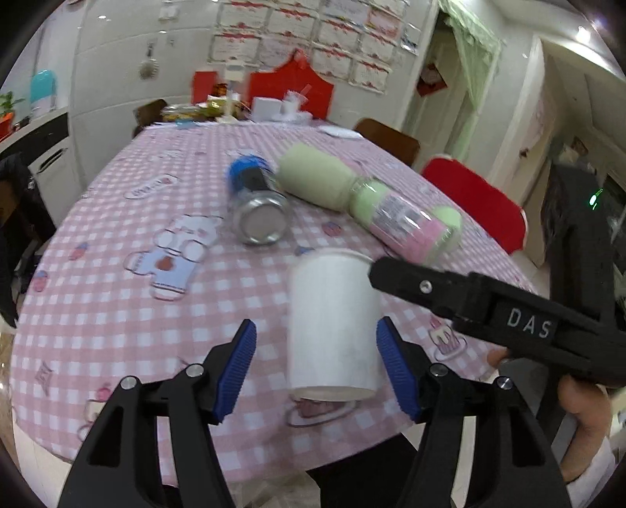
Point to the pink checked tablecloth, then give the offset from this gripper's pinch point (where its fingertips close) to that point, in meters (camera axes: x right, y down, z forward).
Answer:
(118, 297), offset (-0.177, -0.002, 0.031)

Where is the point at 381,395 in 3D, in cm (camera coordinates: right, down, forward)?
(5.1, 10.3, 15.9)

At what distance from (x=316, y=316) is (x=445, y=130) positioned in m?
2.48

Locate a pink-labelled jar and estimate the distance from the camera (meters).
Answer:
(402, 222), 0.264 meters

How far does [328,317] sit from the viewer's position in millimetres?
134

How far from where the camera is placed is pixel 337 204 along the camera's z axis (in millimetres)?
322

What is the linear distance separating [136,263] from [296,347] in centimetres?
18.6

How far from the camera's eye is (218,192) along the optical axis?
1.071 feet

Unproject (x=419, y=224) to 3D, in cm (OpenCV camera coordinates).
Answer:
(11.8, -4.2, 25.5)

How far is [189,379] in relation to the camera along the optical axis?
0.221 feet

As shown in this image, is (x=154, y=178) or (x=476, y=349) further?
(x=154, y=178)

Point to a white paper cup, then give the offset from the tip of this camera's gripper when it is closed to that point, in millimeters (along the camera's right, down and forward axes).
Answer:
(333, 320), offset (10, -1, 3)

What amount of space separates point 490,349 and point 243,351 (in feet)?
0.88

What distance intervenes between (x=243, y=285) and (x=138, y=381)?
153 millimetres

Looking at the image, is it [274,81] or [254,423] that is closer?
[254,423]

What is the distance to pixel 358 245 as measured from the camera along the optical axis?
11.81 inches

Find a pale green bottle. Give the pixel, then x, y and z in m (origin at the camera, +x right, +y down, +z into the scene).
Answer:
(317, 181), at (0.003, -0.106, 0.310)

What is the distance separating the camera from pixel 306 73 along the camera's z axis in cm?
87.7

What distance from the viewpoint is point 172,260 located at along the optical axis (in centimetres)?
21.1

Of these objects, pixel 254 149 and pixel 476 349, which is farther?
pixel 254 149

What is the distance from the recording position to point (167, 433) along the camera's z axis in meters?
0.10
